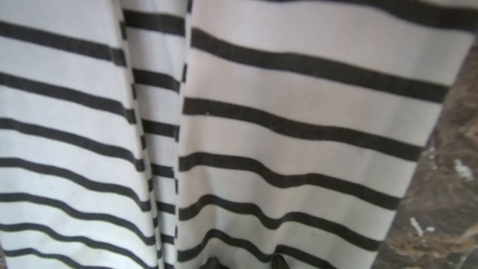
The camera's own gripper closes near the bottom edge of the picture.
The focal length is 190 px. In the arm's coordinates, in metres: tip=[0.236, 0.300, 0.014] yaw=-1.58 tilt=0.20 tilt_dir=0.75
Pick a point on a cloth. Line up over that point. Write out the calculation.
Cloth: at (300, 85)
Going straight down, the gripper lands at: (246, 267)
Offset right in the picture ≈ 0.019 m
Offset up in the picture ≈ 0.080 m
Picture right, in the arm's axes = (cos(yaw), sin(yaw)) = (cos(-1.58), sin(-1.58)) = (-0.009, -1.000)
Picture up, in the arm's axes = (-sin(yaw), cos(yaw)) = (1.000, -0.009)
Move = offset right * picture right + offset up * picture up = 0.019 * (-0.009, -1.000) + 0.080 * (1.000, -0.009) = (0.080, -0.020) m
Goal = tip + move = (0.236, 0.300) + (0.080, -0.020) = (0.316, 0.280) m
Length of the move = sqrt(0.080^2 + (-0.020)^2) = 0.082 m
Already lined up (within 0.02 m)? 0.082 >= 0.02, so no
